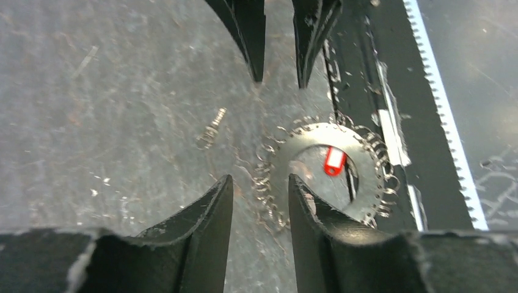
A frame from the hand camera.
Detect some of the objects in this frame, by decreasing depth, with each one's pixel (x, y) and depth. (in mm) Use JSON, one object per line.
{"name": "small metal screw", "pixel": [206, 140], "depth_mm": 363}
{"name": "silver metal ring", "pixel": [302, 124], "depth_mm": 341}
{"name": "silver metal ring", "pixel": [262, 167], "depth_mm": 337}
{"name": "black strip", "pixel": [357, 93], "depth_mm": 336}
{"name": "silver metal ring", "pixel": [259, 181], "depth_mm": 333}
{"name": "silver metal ring", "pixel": [341, 119], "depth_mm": 332}
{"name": "silver metal ring", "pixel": [264, 187], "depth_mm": 330}
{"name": "silver metal ring", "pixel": [371, 136], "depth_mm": 319}
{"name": "silver metal ring", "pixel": [369, 191], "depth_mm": 302}
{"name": "silver metal ring", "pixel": [386, 191], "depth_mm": 299}
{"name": "silver metal ring", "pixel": [383, 210], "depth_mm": 295}
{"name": "black strip", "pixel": [432, 170], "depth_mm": 293}
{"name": "white perforated strip", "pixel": [472, 200], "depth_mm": 279}

